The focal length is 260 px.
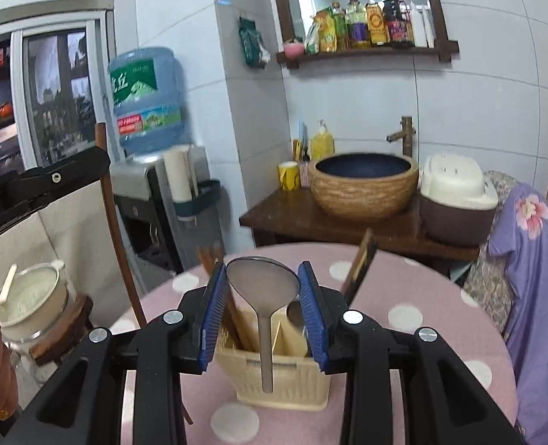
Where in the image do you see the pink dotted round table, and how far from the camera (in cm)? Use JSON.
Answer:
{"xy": [442, 313], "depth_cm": 39.0}

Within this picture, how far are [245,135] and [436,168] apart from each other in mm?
643

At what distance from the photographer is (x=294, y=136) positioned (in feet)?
3.766

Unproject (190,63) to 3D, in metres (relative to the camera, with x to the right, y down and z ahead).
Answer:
(-0.305, -0.579, 0.775)

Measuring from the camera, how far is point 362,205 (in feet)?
2.278

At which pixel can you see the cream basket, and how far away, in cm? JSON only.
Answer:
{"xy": [283, 381], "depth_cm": 25.4}

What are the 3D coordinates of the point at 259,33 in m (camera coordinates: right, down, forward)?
(-0.048, -0.714, 0.780)

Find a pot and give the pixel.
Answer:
(33, 298)

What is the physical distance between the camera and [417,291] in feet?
1.514

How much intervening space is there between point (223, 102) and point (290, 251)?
0.541 m

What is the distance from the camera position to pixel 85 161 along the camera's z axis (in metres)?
0.109

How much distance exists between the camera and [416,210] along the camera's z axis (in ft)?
2.480

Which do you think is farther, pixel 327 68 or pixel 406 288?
pixel 327 68

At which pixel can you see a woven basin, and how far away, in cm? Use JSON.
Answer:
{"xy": [364, 185], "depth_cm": 66.2}

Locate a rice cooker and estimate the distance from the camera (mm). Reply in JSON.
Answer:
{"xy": [458, 202], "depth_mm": 487}

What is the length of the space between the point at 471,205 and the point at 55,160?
55.13 inches

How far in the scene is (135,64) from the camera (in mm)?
626

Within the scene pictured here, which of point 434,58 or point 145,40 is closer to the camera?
point 434,58

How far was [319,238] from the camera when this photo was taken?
0.760 m

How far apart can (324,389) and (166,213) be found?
0.738 metres

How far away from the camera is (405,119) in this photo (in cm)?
79.5

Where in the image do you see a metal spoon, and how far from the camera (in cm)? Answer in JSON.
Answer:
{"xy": [264, 289], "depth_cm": 12.1}

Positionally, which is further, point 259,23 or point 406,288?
point 259,23
